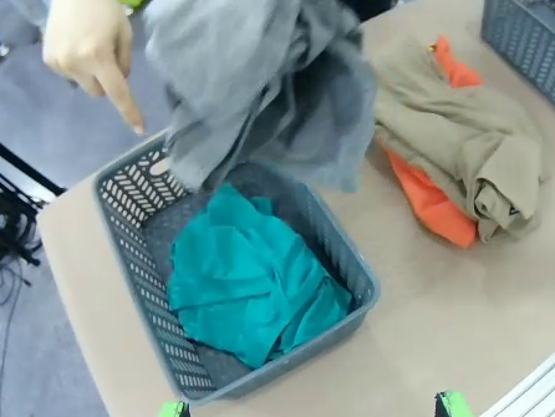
In this picture, how far from the camera is the surface at (x=40, y=65)?
A: 87 inches
B: 178 inches
Answer: A
Guess how far the surface at (x=121, y=228) is from the lens.
A: 21 inches
B: 36 inches
Answer: A
Report the depth value at the surface at (x=448, y=300).
A: 41 inches
B: 20 inches
C: 10 inches
Answer: B
How much distance separates the camera from the surface at (x=314, y=361)?
A: 20 inches
B: 37 inches
C: 69 inches
Answer: A
